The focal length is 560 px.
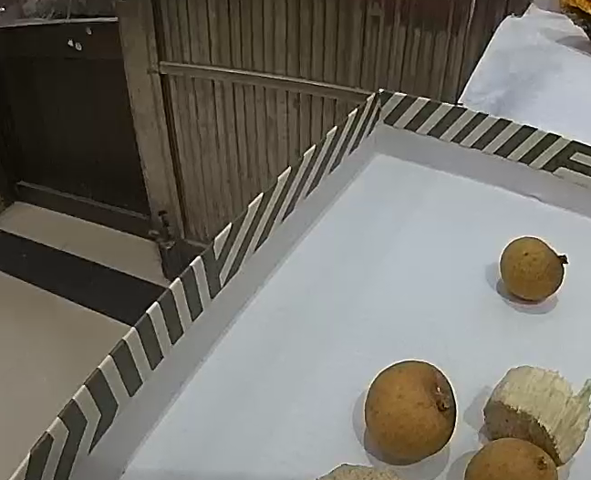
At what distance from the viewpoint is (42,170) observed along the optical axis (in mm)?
1649

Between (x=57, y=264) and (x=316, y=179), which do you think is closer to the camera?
(x=316, y=179)

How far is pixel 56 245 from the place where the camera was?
1556 millimetres

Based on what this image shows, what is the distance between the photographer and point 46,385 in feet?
3.780

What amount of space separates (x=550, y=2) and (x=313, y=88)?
1.368 ft

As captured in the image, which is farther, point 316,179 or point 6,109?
point 6,109

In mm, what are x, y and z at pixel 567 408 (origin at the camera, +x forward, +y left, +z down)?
(132, -72, 42)

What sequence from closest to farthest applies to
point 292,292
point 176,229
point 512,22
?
point 292,292, point 512,22, point 176,229

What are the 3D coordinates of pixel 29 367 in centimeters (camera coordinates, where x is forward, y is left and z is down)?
(119.4, 63.0, 26.4)

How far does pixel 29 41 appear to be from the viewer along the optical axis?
52.51 inches

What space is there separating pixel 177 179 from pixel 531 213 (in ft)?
3.462

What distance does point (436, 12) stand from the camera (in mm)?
761

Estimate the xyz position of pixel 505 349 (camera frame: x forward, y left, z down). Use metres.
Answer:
(0.184, -0.073, 0.037)

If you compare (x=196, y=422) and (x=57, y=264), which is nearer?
(x=196, y=422)

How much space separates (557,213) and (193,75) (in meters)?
0.902

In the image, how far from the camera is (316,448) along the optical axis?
15.5 centimetres

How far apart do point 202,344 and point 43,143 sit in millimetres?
1602

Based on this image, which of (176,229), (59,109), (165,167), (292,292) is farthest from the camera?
(59,109)

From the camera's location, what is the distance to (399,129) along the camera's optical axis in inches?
11.07

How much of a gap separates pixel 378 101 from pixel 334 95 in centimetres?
67.6

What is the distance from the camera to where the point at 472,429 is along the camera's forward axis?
158 mm

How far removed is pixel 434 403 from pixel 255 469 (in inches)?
2.14

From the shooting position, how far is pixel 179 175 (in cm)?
122.0
